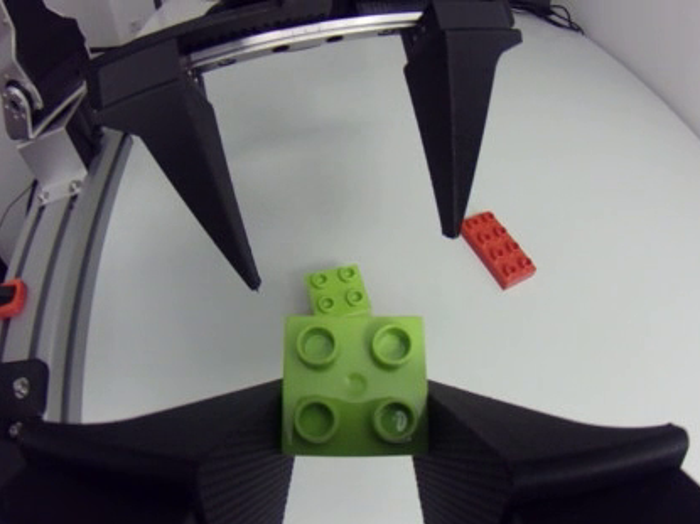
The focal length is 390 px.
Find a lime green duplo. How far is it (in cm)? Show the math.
Location: (353, 386)
Opposite edges: (284, 385), (425, 385)
Apparent size = 425 - 284 = 141 px
Physical size ~ 3.1 cm
Distance from the camera = focal length * physical size / apparent size = 390 * 3.1 / 141 = 8.6 cm
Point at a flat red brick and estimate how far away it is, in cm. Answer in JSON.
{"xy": [498, 248], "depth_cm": 26.8}
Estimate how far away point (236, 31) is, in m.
0.105
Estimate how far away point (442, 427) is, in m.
0.071
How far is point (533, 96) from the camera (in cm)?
42.8
